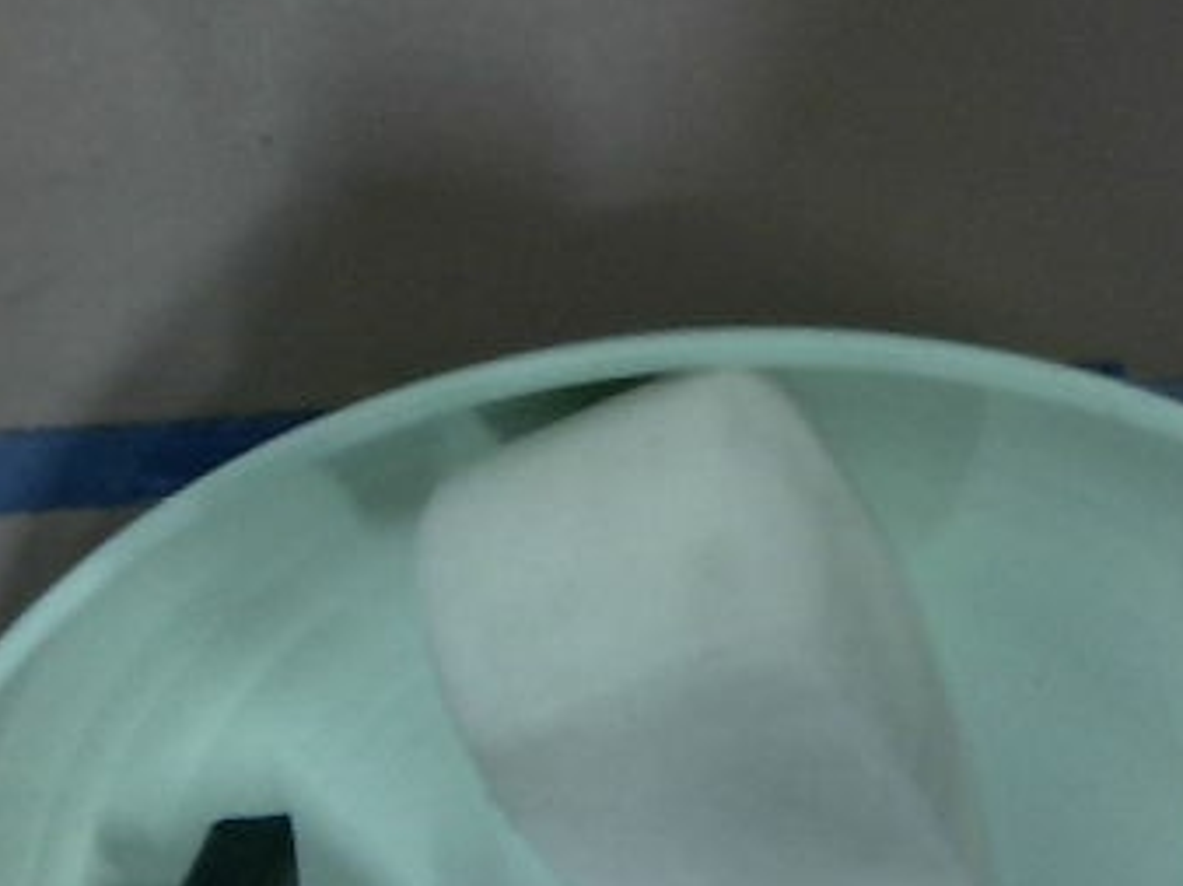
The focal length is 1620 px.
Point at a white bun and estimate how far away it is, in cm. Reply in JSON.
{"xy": [701, 716], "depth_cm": 15.0}
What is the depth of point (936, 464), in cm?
17.4
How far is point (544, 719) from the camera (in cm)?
15.2
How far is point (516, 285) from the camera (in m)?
0.173
